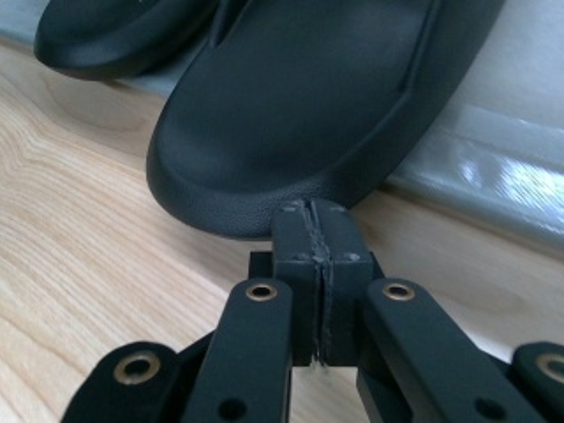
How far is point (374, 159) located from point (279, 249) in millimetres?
40

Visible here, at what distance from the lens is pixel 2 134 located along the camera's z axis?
210 mm

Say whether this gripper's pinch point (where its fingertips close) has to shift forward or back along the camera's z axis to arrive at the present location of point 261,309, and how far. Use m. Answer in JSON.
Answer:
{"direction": "back", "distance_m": 0.047}

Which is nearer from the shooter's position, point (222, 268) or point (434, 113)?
point (434, 113)

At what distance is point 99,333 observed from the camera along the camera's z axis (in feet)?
0.461

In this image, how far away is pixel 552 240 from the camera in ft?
0.397

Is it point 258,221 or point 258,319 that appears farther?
point 258,221

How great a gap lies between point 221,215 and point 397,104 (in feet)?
0.184

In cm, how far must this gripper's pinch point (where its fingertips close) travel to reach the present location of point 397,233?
4.2

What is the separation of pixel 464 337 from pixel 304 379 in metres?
0.068

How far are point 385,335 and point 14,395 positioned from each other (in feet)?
0.466

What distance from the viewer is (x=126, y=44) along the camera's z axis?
0.172m

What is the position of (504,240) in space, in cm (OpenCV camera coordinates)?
(7.4, 1.0, 12.8)

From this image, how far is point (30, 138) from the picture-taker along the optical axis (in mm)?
203

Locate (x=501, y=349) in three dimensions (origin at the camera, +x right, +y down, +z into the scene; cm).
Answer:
(6.5, 4.1, 11.3)

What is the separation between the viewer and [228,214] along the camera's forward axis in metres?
0.099

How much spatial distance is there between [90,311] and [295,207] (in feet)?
0.330

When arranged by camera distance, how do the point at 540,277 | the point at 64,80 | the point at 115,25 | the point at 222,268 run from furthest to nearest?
the point at 64,80 > the point at 115,25 > the point at 222,268 > the point at 540,277

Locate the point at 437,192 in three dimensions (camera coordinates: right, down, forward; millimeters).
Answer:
(55, -7, 135)

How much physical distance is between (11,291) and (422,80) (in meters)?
0.175

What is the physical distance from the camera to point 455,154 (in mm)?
142

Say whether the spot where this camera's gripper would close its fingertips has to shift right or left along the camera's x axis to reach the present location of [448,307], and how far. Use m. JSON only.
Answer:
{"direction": "right", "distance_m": 0.046}

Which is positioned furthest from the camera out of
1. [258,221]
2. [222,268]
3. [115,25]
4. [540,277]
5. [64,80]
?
[64,80]

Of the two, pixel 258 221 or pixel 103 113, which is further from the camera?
pixel 103 113

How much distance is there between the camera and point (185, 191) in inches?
4.13

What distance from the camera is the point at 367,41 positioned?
0.427 ft

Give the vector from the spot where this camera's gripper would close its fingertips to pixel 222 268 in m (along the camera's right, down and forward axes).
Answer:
(-0.029, 0.015, 0.031)
